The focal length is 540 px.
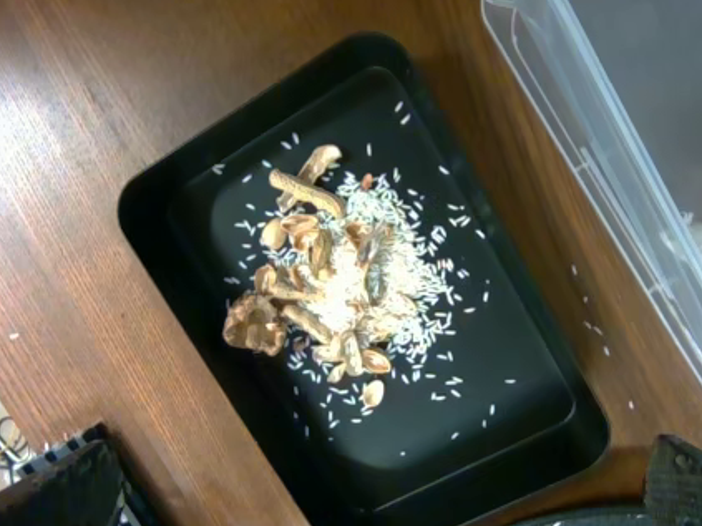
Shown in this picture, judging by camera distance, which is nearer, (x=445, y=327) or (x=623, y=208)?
(x=623, y=208)

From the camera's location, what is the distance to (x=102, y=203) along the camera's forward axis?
0.361 m

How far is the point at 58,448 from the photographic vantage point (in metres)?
0.381

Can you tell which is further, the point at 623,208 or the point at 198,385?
the point at 198,385

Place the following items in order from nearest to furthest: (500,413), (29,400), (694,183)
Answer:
(694,183)
(500,413)
(29,400)

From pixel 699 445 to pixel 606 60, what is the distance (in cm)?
24.3

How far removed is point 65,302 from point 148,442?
11.2 centimetres

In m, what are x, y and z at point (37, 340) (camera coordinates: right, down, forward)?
(-0.217, 0.054, 0.386)

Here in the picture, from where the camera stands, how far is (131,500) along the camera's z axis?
380mm

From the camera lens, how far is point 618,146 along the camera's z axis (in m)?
0.221

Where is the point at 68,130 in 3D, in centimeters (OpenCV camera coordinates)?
(-17.9, -8.4, 35.6)

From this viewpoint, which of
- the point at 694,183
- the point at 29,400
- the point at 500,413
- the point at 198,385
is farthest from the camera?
the point at 29,400

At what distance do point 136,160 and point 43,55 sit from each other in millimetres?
85

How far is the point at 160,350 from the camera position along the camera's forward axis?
0.372 metres

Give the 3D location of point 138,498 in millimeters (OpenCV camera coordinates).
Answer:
(-149, 166, 385)

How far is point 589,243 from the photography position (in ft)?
1.026

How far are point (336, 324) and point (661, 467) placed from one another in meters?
0.257

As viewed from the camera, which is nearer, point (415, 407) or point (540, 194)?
point (540, 194)

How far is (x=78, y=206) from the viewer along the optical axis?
36.4 cm

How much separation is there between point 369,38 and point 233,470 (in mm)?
293

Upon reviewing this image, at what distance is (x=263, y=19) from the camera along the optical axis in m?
0.324

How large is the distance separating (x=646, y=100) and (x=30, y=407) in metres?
0.451

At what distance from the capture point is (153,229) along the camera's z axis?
34.2cm
